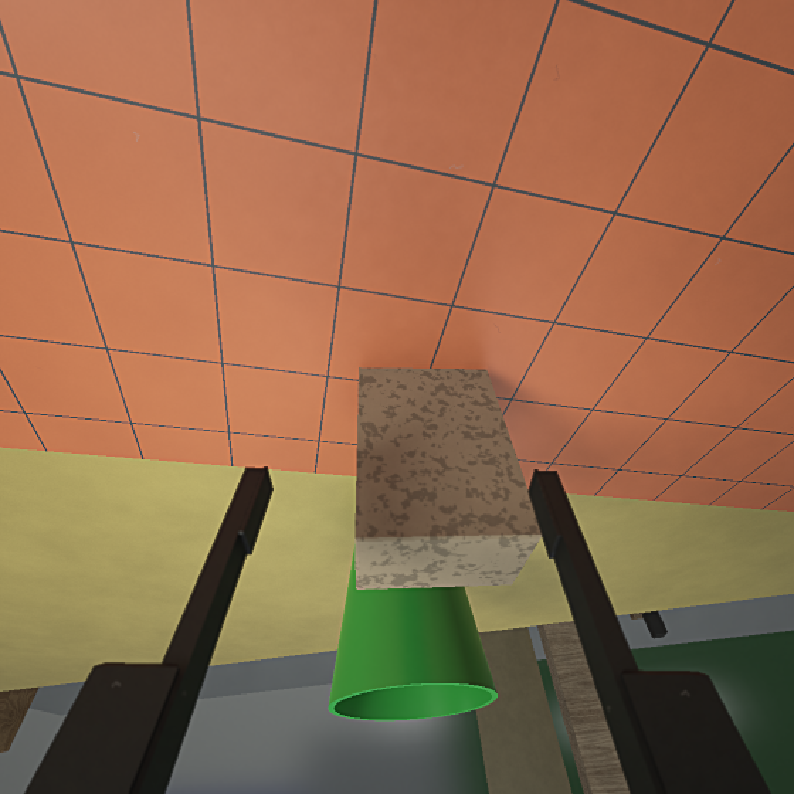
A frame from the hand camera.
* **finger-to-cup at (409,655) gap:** 0.14 m
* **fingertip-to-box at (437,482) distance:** 0.03 m
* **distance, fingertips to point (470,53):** 0.12 m
